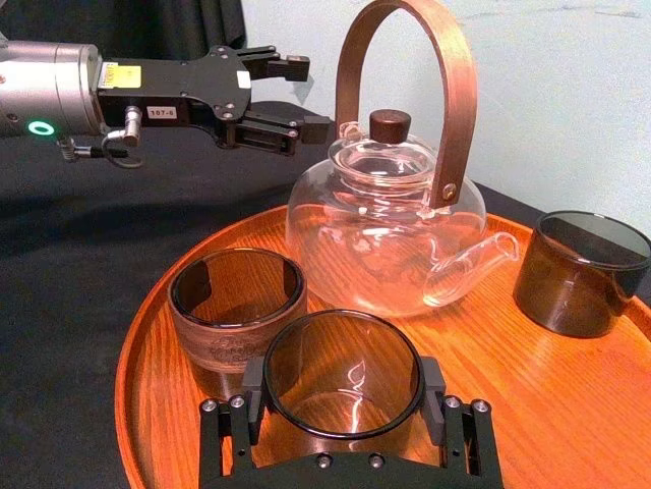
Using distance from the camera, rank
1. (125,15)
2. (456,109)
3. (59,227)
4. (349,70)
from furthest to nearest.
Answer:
1. (125,15)
2. (59,227)
3. (349,70)
4. (456,109)

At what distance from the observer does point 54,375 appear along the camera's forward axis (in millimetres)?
237

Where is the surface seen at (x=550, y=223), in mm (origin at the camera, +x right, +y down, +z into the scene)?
(157, -19, 280)

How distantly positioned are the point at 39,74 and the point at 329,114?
0.534m

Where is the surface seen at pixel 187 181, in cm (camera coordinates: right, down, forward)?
(-16.5, -8.1, 47.0)

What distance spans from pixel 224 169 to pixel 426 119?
276 millimetres

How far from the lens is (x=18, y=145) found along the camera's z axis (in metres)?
0.577

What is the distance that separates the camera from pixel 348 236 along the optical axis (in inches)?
9.81

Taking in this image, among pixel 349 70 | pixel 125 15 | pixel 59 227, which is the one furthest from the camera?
pixel 125 15

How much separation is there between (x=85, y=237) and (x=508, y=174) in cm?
44.8

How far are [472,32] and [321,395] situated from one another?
431 millimetres

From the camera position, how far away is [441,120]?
0.517 meters

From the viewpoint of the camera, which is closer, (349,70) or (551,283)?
(551,283)

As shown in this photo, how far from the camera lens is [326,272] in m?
0.261

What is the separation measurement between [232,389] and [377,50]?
1.731 feet

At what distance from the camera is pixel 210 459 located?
0.136m

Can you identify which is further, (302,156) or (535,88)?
(302,156)

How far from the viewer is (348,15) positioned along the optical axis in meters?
0.602

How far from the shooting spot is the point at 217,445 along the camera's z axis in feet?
0.459

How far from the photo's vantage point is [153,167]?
50.6cm

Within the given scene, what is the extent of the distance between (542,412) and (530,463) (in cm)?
3.3

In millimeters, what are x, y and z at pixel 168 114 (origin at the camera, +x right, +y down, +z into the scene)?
(-108, -93, 271)

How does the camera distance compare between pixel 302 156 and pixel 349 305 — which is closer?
pixel 349 305
